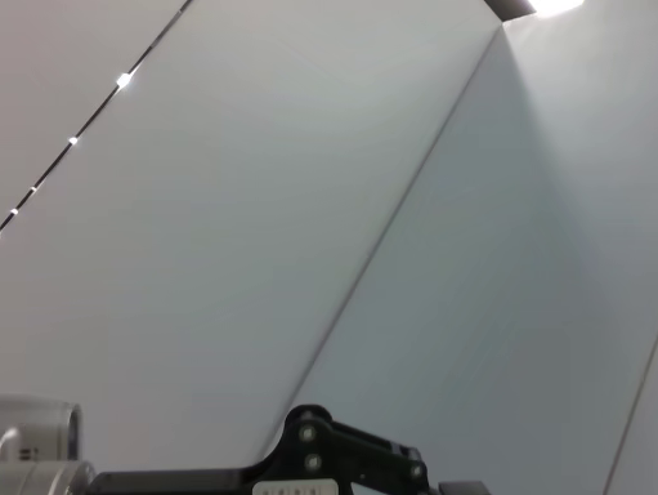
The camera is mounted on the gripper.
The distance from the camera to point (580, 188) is 79.2 cm.
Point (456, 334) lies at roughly 79.3 cm from the camera.
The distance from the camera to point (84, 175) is 77.7 cm.
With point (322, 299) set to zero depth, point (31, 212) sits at -17.9 cm.
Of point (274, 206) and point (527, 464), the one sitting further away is point (274, 206).
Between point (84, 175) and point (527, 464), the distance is 49.1 cm.
